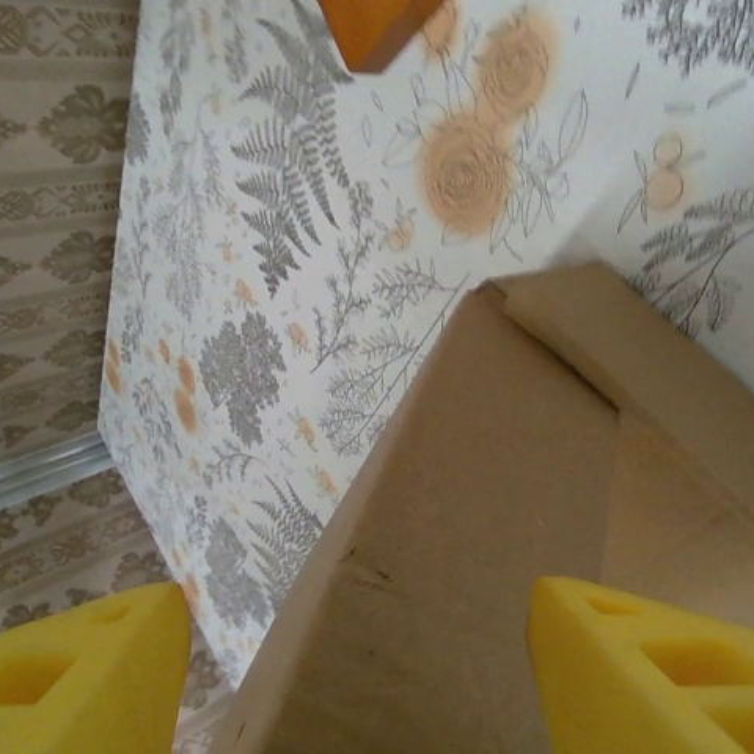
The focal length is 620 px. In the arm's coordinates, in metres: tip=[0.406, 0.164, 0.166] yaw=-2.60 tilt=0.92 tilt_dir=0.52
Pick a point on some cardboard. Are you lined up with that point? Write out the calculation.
Cardboard: at (569, 439)
Where the gripper would land if lowered straight down: (679, 415)
Offset right in the image ≈ -0.017 m
Offset up in the image ≈ -0.006 m
Image right, in the arm's axes = (cos(yaw), sin(yaw)) = (cos(-2.60), sin(-2.60)) = (-0.857, -0.516)
Image up, in the arm's axes = (-sin(yaw), cos(yaw)) = (0.516, -0.857)
Move = offset right × image right + offset up × image up = -0.017 × (-0.857, -0.516) + (-0.006) × (0.516, -0.857) = (0.011, 0.014) m
New position = tip + move = (0.406, 0.164) + (0.011, 0.014) = (0.417, 0.178) m
Distance to move = √(0.011² + 0.014²) = 0.018 m
Lined up (within 0.02 m)? 0.018 < 0.02, so yes
